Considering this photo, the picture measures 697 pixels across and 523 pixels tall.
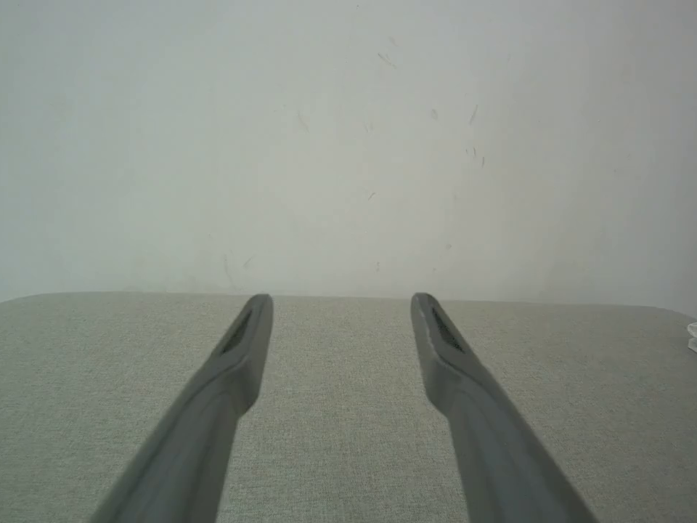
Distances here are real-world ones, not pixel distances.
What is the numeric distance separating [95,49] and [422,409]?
0.586 metres

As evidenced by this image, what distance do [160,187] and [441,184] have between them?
0.445 m

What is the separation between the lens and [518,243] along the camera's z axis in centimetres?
65.3

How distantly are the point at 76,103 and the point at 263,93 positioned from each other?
0.844ft

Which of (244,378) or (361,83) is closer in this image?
(244,378)

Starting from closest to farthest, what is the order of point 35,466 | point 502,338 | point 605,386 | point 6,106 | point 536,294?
point 35,466 → point 605,386 → point 502,338 → point 6,106 → point 536,294

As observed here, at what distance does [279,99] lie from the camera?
1.649ft

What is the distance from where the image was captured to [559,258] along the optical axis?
67.9 centimetres

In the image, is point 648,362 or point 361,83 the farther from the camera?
point 361,83

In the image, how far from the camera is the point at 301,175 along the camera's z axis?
55.4 cm

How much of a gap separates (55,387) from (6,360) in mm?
79

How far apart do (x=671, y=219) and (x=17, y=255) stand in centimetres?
119.0

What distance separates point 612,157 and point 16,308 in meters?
0.924

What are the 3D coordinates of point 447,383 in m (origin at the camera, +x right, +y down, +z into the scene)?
(0.021, 0.025, 0.074)

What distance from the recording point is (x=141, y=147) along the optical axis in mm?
514

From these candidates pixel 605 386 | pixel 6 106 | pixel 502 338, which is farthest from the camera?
pixel 6 106

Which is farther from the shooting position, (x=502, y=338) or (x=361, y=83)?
(x=361, y=83)

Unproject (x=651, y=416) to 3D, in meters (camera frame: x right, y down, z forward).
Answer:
(0.270, 0.139, 0.305)

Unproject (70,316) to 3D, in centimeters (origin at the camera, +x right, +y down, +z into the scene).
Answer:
(-32.2, 6.4, 41.1)

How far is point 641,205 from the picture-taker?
65.5cm

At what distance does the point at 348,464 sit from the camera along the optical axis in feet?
0.821

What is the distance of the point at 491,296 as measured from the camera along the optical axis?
697 mm

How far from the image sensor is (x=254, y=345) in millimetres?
84
